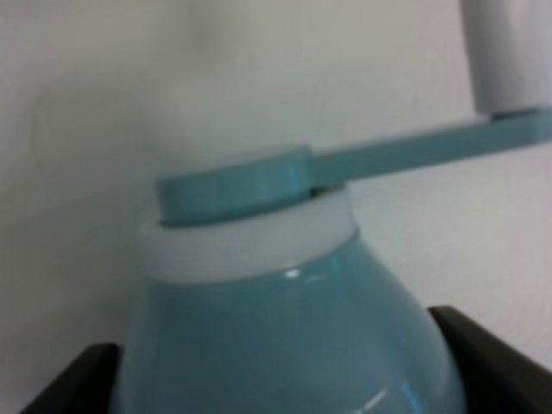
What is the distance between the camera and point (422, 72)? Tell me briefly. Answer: About 15.3 centimetres.
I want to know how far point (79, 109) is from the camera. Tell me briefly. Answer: Estimated at 14.1 centimetres.
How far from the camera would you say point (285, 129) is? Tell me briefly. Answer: Close to 15.0 centimetres.
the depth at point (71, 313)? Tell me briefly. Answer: That's 14.9 centimetres.
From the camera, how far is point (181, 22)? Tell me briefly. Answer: Estimated at 14.0 centimetres.
